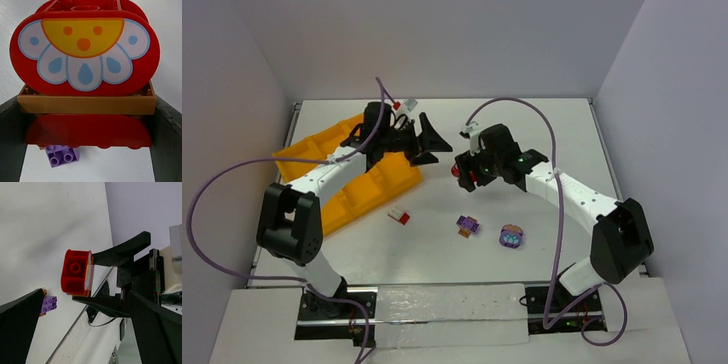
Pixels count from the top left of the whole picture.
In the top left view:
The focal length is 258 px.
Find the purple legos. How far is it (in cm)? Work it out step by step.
Pixel: (62, 155)
Endpoints: (47, 158), (76, 149)
Size in the image = √((76 − 47)² + (158 − 149)²) = 30 px
Physical size ≈ 3.3 cm
Depth = focal length × physical size ÷ size in the image = 258 × 3.3 ÷ 30 = 28.4 cm
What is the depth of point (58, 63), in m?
0.107
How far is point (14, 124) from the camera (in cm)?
11.5
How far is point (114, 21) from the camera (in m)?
0.099
